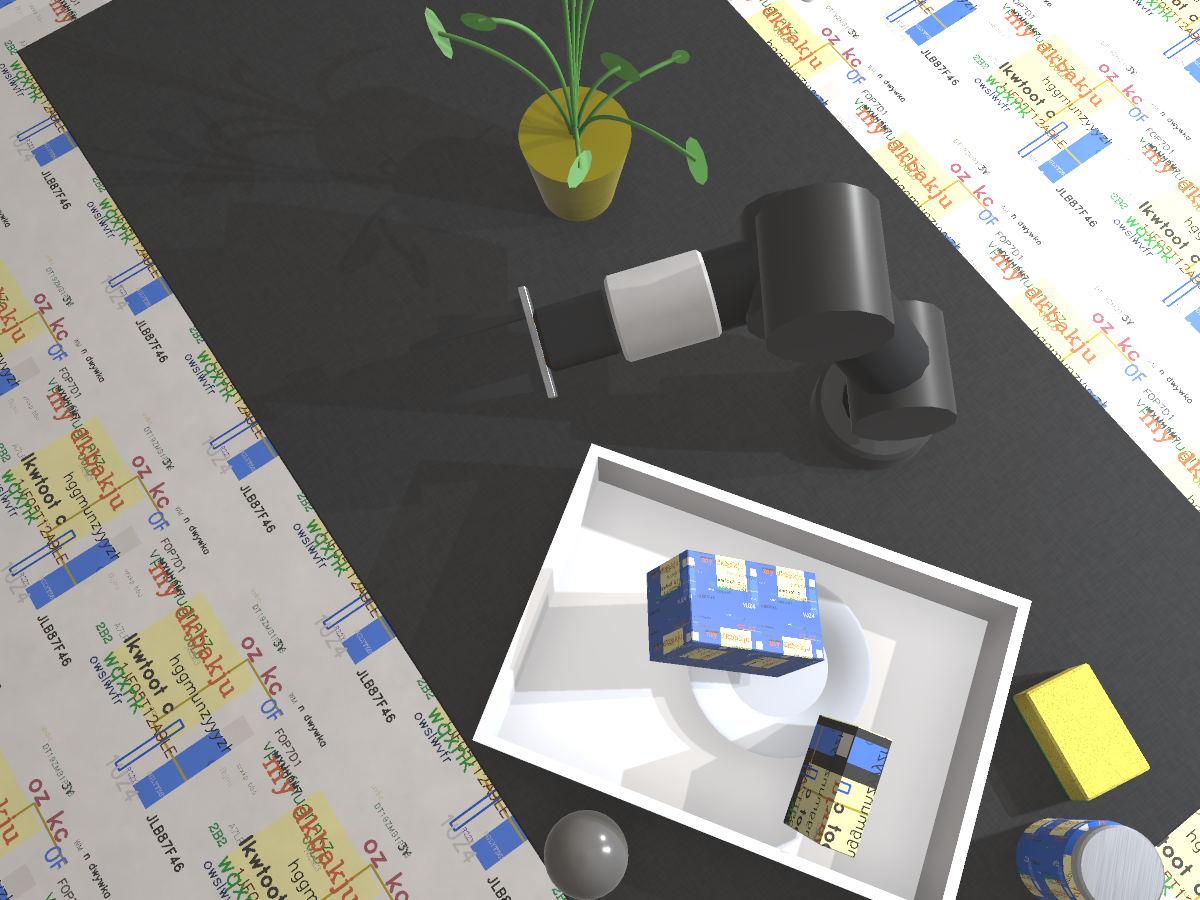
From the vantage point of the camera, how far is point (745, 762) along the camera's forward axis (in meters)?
0.889

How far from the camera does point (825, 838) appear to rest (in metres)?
0.788

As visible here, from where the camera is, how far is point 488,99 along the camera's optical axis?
3.605 ft

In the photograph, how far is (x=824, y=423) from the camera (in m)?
0.950

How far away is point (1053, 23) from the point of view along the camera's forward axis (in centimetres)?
190.9

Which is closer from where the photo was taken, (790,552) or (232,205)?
(790,552)

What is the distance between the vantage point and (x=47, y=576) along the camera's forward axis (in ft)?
5.277

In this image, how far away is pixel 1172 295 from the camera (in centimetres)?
173.9

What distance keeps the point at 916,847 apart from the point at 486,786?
78.2 centimetres

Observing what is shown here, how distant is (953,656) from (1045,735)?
94 millimetres

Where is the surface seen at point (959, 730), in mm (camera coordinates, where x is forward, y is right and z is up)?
(894, 302, -236)

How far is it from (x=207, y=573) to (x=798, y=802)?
1.074 m

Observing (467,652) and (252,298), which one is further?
(252,298)

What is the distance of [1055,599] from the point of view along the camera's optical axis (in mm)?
932

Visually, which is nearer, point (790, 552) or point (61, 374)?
point (790, 552)

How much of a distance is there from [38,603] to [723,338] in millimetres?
1174

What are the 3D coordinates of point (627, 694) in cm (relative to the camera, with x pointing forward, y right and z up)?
(90.7, 2.3, -20.9)
